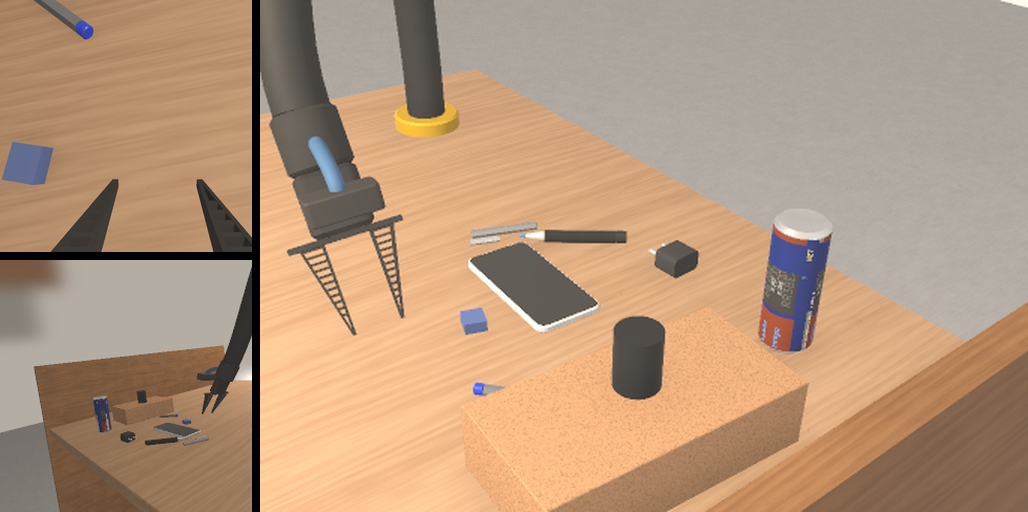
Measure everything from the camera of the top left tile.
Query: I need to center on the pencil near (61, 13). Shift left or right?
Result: left
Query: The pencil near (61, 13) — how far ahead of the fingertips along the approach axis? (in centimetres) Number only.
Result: 7.7
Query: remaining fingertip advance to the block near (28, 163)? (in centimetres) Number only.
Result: 2.1
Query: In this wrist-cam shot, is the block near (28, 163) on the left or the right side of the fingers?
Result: left
